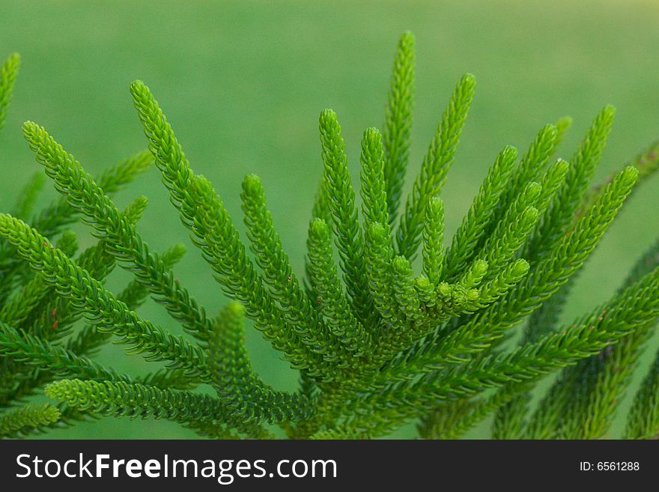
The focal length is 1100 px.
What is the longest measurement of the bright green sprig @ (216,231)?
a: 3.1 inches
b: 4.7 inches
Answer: b: 4.7 inches
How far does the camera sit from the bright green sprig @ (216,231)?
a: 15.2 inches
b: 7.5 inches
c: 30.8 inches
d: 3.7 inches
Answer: a: 15.2 inches
